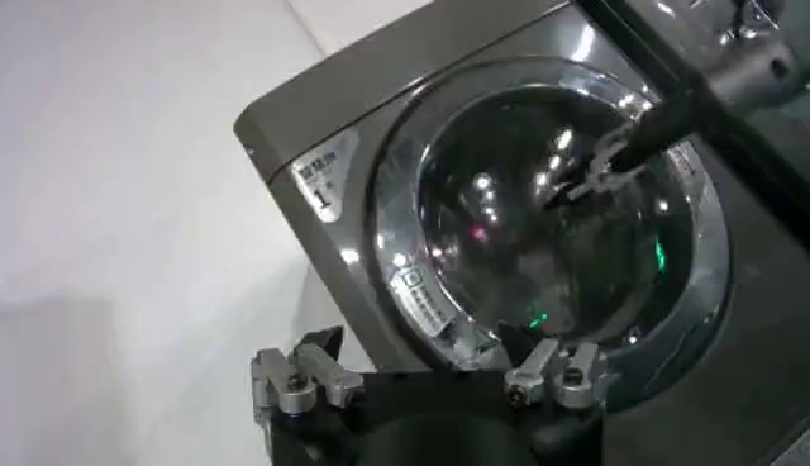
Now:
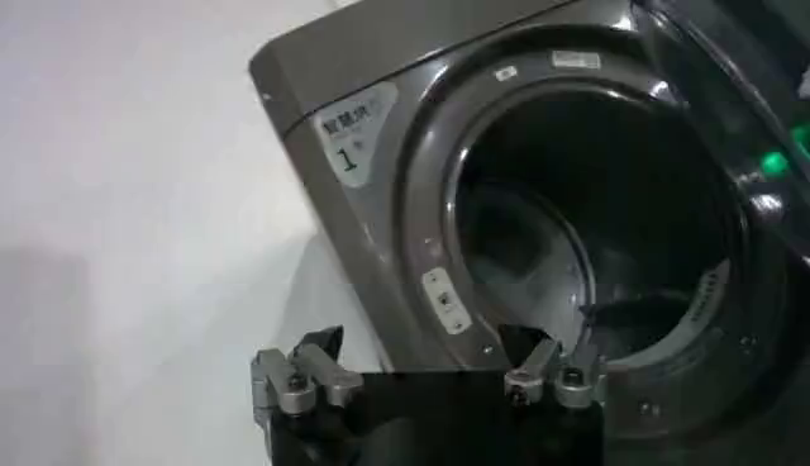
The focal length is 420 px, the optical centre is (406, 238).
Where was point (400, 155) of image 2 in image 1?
[366, 190]
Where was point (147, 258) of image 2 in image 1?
[162, 294]
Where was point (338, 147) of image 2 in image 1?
[313, 189]
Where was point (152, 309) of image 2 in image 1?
[171, 339]
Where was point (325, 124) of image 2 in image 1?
[301, 170]
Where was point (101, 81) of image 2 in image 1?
[105, 136]
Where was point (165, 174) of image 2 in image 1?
[170, 215]
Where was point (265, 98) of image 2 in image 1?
[250, 152]
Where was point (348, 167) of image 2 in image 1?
[324, 205]
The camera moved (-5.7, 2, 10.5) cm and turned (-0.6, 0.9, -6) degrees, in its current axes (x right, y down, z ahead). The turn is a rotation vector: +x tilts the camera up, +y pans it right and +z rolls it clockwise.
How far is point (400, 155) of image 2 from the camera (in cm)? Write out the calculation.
In image 1: (366, 190)
Lens distortion: small
With the camera's turn undone = (366, 190) rotated by (0.6, -0.9, 6) degrees = (365, 181)
Parallax in x = 365 - 400 = -35 px
Pixels from centre = 365 - 406 = -41 px
Depth = (focal length * move right - pixels from centre * move ahead) / parallax = (420 * (-5.7) - (-41) * 10.5) / (-35) = (-2394 - (-430.5)) / (-35) = -1963.5 / (-35) = 56.1 cm
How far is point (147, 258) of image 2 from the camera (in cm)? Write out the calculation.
In image 1: (162, 294)
Lens distortion: small
With the camera's turn undone = (162, 294) rotated by (0.6, -0.9, 6) degrees = (149, 264)
Parallax in y = 264 - 258 = 6 px, too small to triangulate
Estimated depth ≈ 120.8 cm
